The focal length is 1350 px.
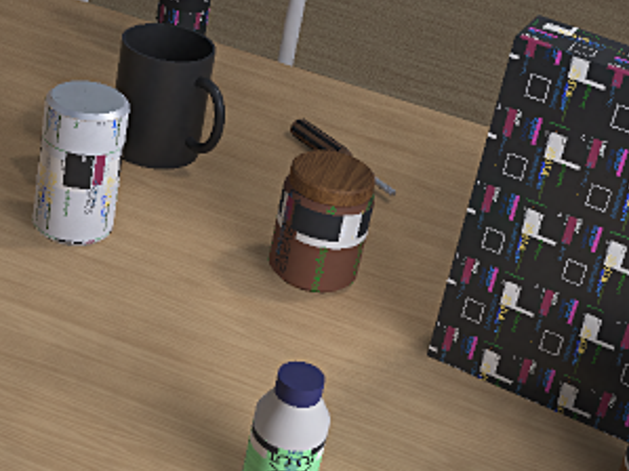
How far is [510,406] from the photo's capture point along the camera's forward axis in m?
1.031

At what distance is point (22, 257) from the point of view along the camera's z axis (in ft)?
3.537

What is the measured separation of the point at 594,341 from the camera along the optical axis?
997 mm

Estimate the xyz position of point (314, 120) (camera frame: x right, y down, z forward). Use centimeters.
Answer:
(0.0, -11.8, 138.9)

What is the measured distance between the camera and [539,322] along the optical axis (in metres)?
1.011

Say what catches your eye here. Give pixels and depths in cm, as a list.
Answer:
- box (611, 221): 95.3 cm
- jar (322, 221): 107.3 cm

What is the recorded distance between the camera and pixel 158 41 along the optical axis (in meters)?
1.262

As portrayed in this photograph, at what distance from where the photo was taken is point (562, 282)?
38.93 inches

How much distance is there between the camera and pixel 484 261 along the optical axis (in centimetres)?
101.0

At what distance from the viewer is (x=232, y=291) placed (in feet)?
3.588
